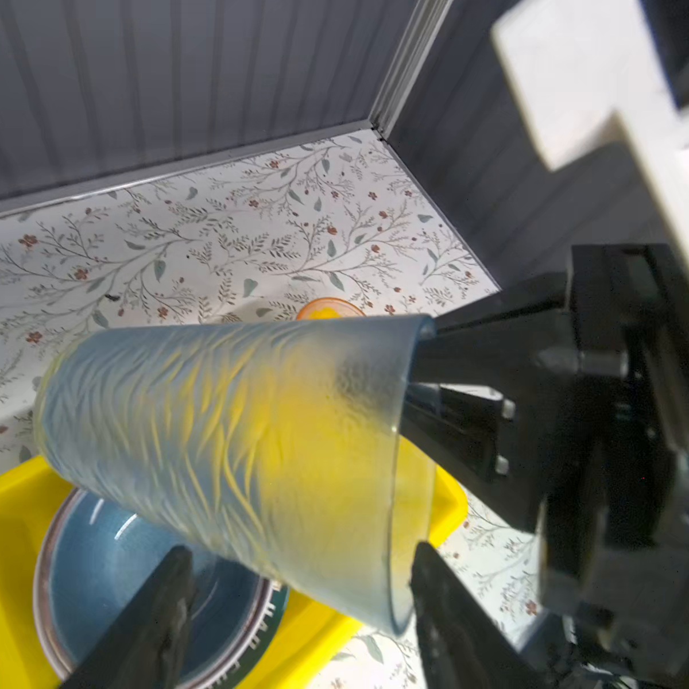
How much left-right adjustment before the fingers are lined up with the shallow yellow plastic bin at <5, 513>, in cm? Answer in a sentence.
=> Lining my fingers up with the shallow yellow plastic bin at <5, 513> takes a sideways move of 23.2 cm left.
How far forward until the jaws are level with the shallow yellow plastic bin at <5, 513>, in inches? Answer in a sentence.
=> In the pointing direction, the distance still to close between the jaws and the shallow yellow plastic bin at <5, 513> is 6.4 in.
